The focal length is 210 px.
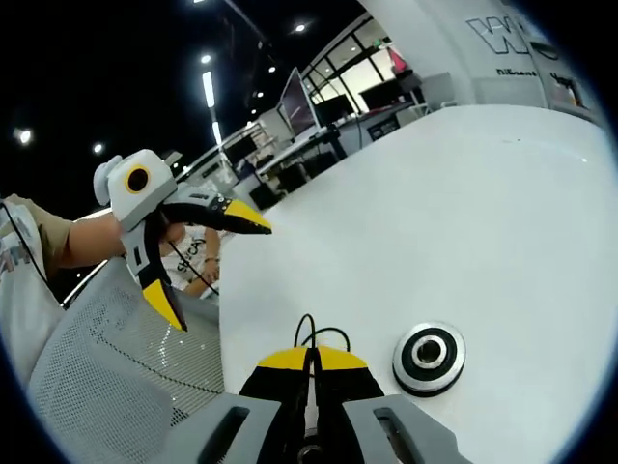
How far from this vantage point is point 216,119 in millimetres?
3260

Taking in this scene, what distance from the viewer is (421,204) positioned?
221mm

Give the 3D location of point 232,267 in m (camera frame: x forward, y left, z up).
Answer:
(0.366, 0.150, -0.042)

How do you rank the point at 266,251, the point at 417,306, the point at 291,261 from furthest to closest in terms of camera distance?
1. the point at 266,251
2. the point at 291,261
3. the point at 417,306

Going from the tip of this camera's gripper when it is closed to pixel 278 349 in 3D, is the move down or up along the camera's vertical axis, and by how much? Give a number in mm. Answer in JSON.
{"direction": "down", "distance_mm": 31}

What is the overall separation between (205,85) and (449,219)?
3.14 m

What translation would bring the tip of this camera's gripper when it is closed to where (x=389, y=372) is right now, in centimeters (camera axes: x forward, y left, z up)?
(-2.2, -4.5, -1.8)

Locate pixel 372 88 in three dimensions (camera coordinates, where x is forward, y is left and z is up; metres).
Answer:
(2.397, -0.946, 2.440)

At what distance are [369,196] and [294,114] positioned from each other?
598mm

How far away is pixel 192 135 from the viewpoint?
10.562 feet

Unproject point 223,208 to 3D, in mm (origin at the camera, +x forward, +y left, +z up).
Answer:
(175, 81, 34)

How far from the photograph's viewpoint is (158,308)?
115 mm

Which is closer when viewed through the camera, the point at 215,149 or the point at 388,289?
the point at 388,289

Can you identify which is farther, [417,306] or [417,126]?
[417,126]

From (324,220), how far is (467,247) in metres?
0.21

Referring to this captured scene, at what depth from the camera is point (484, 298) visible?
10.0cm

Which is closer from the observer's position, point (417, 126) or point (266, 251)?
point (266, 251)

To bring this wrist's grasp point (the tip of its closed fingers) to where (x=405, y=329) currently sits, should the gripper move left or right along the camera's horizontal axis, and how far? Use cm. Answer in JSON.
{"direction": "right", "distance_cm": 6.0}

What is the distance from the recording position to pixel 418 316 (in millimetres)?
123

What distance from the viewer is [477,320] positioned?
0.09m

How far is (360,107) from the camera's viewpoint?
3061 mm

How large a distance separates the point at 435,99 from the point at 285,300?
2430 mm

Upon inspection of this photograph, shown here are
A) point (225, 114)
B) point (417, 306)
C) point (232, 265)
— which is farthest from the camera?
point (225, 114)

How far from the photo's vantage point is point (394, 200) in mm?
260

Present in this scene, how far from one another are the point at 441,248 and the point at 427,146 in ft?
1.10

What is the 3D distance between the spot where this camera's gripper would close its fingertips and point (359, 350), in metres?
0.03

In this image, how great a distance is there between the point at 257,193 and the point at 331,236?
318.1 centimetres
